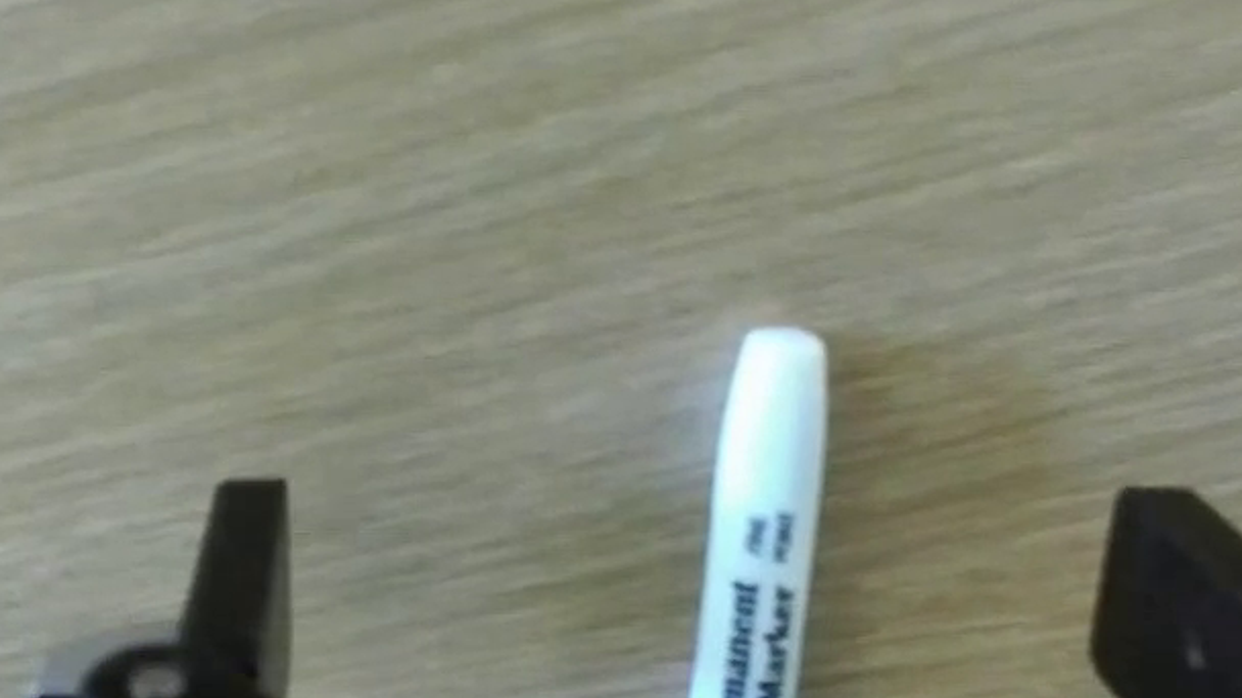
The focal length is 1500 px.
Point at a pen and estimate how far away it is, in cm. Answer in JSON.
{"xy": [758, 594], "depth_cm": 16.9}
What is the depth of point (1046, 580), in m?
0.183
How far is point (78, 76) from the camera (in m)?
0.157
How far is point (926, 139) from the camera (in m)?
0.163
